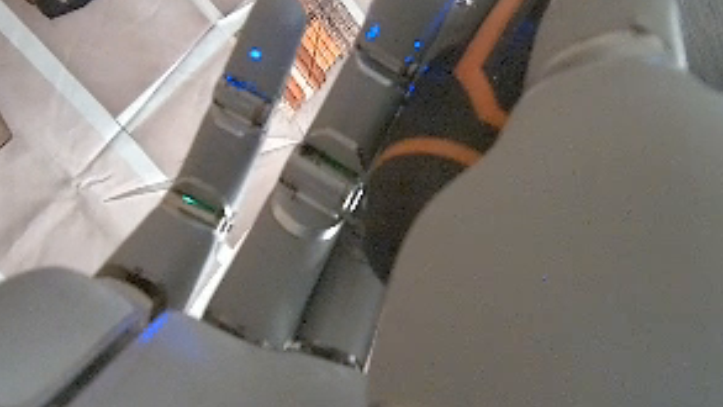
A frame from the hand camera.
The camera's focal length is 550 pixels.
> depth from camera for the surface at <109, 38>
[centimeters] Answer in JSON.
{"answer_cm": 50.3}
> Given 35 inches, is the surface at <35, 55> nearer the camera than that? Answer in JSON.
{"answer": true}
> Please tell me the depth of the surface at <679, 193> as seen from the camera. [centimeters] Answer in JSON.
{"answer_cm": 5.6}
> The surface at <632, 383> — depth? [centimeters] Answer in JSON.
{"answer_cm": 4.9}
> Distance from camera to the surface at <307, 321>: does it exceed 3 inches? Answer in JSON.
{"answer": true}
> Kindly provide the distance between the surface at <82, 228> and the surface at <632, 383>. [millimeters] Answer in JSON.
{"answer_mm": 483}
